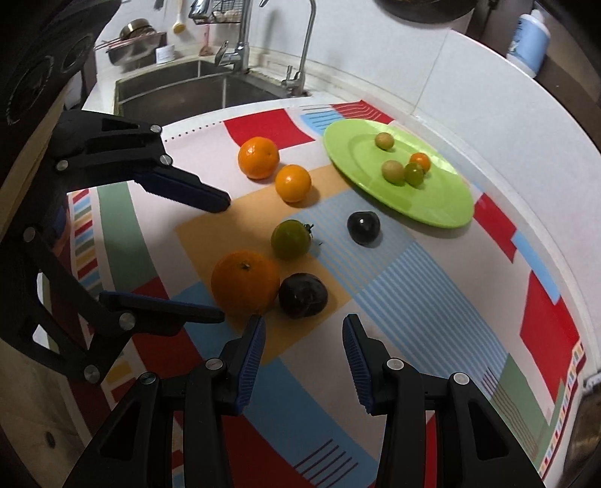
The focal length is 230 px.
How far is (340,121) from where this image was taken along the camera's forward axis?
27.8 cm

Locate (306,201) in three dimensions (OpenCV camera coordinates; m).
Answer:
(0.002, -0.052, 0.205)

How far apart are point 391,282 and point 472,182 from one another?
0.894 feet

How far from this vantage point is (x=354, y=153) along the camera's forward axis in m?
0.259

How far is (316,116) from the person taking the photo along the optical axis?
0.304 m

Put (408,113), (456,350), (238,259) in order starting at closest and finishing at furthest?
1. (238,259)
2. (456,350)
3. (408,113)

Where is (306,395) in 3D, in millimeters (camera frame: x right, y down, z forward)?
(1, 82, 121)

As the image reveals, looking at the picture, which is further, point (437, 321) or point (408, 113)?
point (408, 113)

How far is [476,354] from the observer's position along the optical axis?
15.1 cm

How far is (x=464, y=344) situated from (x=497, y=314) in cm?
7.5

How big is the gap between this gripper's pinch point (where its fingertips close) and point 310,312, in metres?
0.007

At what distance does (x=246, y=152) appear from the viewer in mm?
185

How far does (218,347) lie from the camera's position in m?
0.127

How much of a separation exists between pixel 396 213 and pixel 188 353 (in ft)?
0.722

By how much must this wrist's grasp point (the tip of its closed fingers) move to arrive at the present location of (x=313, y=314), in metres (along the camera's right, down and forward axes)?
(0.005, -0.002, 0.008)

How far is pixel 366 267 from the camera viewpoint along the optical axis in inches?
7.00

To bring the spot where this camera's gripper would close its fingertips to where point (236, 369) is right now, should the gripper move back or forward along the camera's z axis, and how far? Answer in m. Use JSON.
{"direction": "back", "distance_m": 0.056}

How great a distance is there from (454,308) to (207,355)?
0.656ft

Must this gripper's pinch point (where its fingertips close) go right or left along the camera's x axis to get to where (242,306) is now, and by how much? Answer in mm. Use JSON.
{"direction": "left", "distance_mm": 34}

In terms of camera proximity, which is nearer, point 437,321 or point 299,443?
point 299,443

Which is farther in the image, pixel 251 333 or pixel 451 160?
pixel 451 160

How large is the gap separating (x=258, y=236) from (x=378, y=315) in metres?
0.108

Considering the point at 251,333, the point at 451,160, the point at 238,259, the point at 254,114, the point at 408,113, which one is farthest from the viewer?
the point at 408,113

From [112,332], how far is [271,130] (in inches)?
11.06

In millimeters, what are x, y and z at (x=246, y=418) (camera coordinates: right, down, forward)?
(-33, 93, 107)

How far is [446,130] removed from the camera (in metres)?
0.295

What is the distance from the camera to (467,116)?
0.251 m
